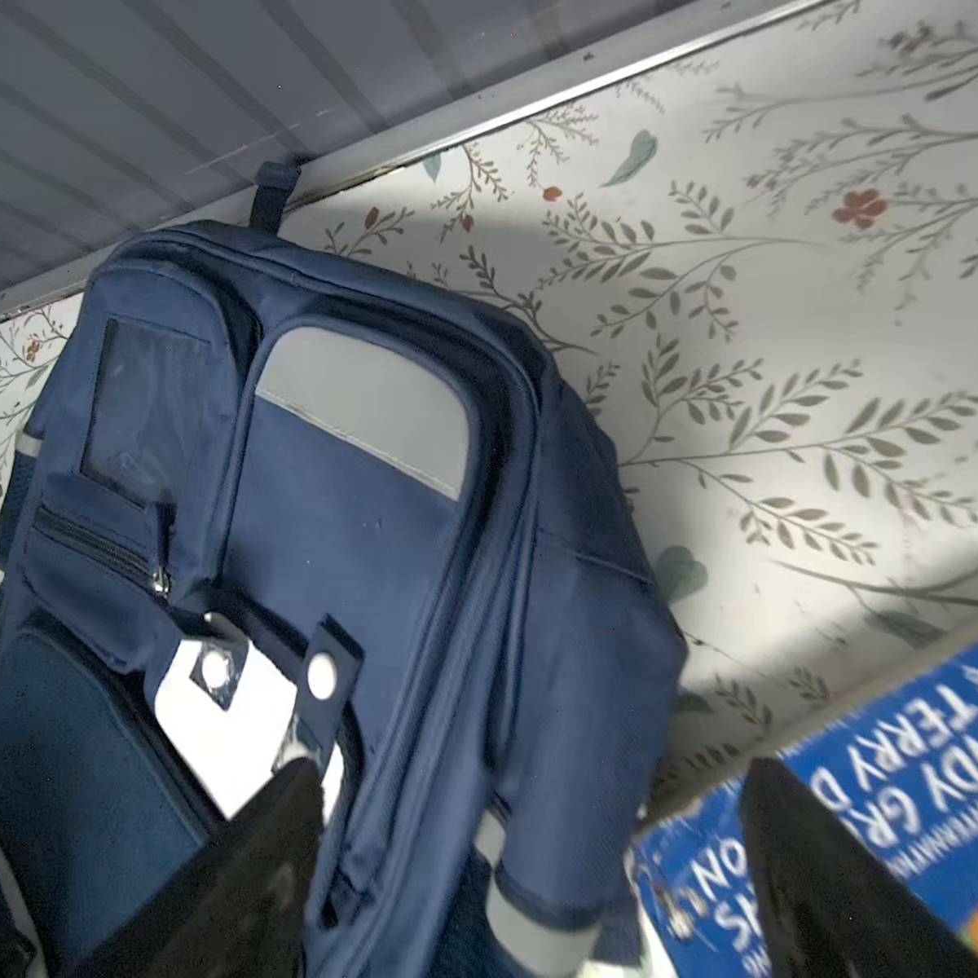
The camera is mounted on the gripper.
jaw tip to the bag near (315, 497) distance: 143 millimeters
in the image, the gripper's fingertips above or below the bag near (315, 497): below
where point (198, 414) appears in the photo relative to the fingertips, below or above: above
